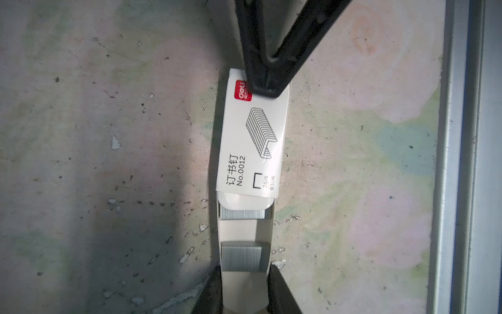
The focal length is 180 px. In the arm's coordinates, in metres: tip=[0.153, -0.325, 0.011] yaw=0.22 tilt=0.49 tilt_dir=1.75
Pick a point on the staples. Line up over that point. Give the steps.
Staples: pixel (241, 258)
Going straight down, the gripper lands at: (242, 273)
Gap right in the picture ≈ -0.001 m
Gap up in the picture ≈ 0.013 m
Picture right, in the arm's axes = (cos(yaw), sin(yaw)) = (cos(0.22), sin(0.22)) = (0.976, 0.218)
Picture up, in the arm's axes = (-sin(yaw), cos(yaw)) = (-0.218, 0.976)
Move = gap right · picture right + gap up · picture up = -0.001 · (0.976, 0.218) + 0.013 · (-0.218, 0.976) = (-0.004, 0.012) m
New position = tip + move = (0.153, -0.325) + (-0.004, 0.012) = (0.149, -0.313) m
Length of the move = √((-0.004)² + 0.012²) = 0.013 m
Already lined up (within 0.02 m)? 0.013 < 0.02, so yes
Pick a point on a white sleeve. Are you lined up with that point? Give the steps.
White sleeve: pixel (252, 136)
Going straight down, the gripper lands at: (242, 273)
Gap right in the picture ≈ 0.004 m
Gap up in the picture ≈ 0.066 m
Picture right, in the arm's axes = (cos(yaw), sin(yaw)) = (cos(0.22), sin(0.22)) = (0.976, 0.218)
Picture up, in the arm's axes = (-sin(yaw), cos(yaw)) = (-0.218, 0.976)
Move = gap right · picture right + gap up · picture up = 0.004 · (0.976, 0.218) + 0.066 · (-0.218, 0.976) = (-0.010, 0.065) m
New position = tip + move = (0.153, -0.325) + (-0.010, 0.065) = (0.143, -0.260) m
Length of the move = √((-0.010)² + 0.065²) = 0.066 m
Lined up (within 0.02 m)? 0.066 ≥ 0.02, so no
